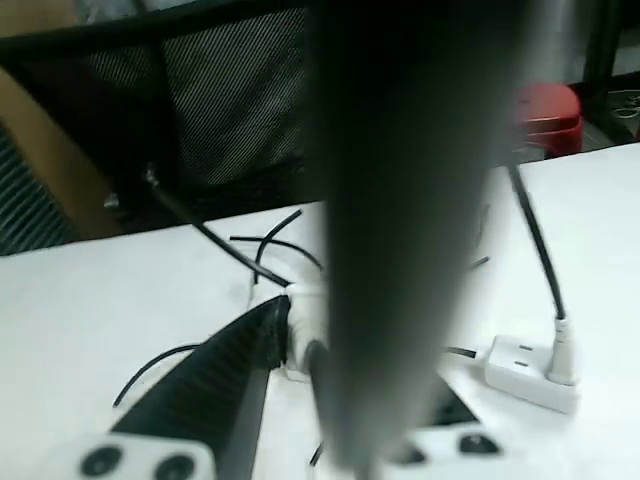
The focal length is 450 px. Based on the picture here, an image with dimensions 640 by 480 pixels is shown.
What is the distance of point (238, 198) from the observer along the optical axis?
2.447 feet

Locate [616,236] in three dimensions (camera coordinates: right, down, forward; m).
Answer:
(0.228, 0.002, 0.344)

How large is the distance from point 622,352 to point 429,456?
25.6 centimetres

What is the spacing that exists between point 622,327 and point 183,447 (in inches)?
11.76

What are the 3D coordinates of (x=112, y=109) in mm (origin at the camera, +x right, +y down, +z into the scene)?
(-287, -176, 648)

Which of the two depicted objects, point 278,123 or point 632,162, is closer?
point 632,162

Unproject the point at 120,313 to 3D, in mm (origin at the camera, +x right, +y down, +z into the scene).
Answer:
(-163, 67, 384)

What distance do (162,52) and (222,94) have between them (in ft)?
0.301

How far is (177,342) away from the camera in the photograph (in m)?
0.343

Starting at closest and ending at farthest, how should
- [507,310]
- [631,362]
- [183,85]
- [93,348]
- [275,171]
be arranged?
1. [631,362]
2. [507,310]
3. [93,348]
4. [183,85]
5. [275,171]

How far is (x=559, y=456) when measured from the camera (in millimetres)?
228

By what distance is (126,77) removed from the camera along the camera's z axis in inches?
24.01

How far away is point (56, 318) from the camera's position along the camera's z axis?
15.82 inches

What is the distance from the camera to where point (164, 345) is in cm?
34.3

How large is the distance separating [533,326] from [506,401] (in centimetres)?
6.2

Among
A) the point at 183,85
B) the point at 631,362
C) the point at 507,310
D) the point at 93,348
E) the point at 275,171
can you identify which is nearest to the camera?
the point at 631,362

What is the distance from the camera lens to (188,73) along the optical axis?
0.612 meters

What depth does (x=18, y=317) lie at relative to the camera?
0.418m

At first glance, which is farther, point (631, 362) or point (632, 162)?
point (632, 162)

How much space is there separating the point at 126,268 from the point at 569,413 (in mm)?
375

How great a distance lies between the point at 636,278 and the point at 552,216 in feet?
0.271

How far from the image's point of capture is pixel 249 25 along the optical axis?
0.583 meters

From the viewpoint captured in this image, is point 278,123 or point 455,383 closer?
point 455,383
